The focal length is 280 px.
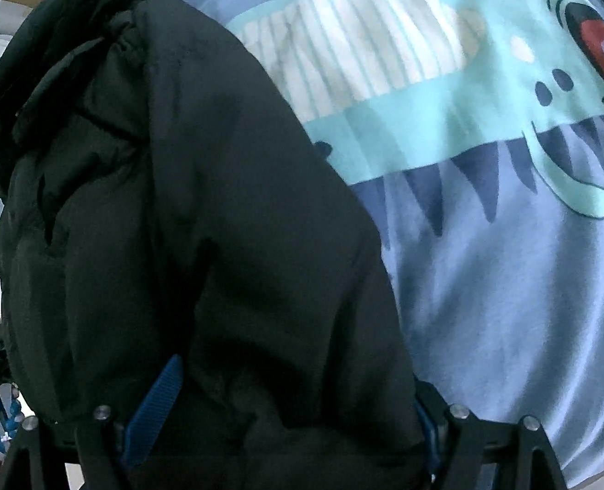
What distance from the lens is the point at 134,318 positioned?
0.099 m

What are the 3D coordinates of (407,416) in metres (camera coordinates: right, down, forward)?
(0.033, 0.050, 0.070)

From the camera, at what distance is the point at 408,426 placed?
68 mm

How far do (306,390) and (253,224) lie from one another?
0.052 m

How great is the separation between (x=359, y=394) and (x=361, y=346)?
0.049ft

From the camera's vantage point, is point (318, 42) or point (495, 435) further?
point (318, 42)

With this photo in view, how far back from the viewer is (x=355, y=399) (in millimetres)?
74

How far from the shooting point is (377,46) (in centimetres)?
9.9

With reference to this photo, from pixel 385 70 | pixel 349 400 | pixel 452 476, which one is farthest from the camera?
pixel 385 70

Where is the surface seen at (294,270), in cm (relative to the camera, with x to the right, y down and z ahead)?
(-0.2, 0.7, 7.9)

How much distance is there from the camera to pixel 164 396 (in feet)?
0.252

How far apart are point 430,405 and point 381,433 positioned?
17 millimetres

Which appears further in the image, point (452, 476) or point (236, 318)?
point (236, 318)

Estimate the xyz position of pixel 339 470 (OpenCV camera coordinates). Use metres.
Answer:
(0.013, 0.067, 0.065)

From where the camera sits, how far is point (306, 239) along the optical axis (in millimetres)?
81

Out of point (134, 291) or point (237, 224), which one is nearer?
point (237, 224)

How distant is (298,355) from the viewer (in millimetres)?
78

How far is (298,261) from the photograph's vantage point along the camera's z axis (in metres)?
0.080

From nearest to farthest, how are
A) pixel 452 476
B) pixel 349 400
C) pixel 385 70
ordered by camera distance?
pixel 452 476
pixel 349 400
pixel 385 70

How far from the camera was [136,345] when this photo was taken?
0.097m

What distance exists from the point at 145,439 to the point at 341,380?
61 mm

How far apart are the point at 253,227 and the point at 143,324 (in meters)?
0.066
